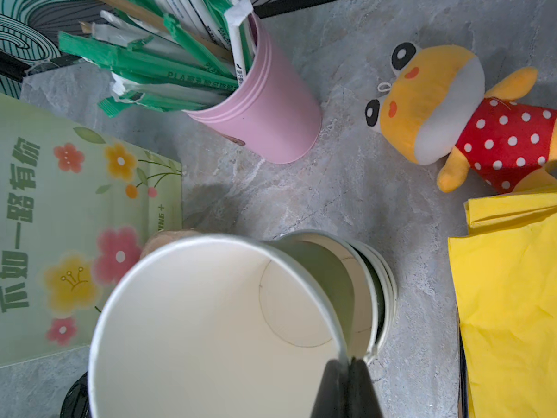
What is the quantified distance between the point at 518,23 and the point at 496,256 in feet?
0.90

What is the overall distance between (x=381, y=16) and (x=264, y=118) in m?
0.23

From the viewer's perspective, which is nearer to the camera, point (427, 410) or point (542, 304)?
point (542, 304)

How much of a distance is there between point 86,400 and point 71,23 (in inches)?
21.75

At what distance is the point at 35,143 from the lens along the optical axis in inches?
13.23

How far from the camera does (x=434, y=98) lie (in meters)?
0.27

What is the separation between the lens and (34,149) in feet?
1.10

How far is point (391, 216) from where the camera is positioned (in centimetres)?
34.9

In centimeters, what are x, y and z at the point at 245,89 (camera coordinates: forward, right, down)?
(27.7, -2.5, -9.6)

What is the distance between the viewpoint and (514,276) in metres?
0.23

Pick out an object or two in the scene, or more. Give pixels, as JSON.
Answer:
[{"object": "green paper cup", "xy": [215, 348]}]

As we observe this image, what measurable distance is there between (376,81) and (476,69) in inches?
5.38

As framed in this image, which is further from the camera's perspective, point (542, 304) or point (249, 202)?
point (249, 202)

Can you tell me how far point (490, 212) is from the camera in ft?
0.74

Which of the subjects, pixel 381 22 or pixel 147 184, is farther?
pixel 147 184

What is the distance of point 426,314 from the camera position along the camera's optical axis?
317 millimetres

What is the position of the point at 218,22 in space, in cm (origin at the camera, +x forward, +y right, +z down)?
(28.5, -4.9, -15.3)

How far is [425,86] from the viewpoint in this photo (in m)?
0.27
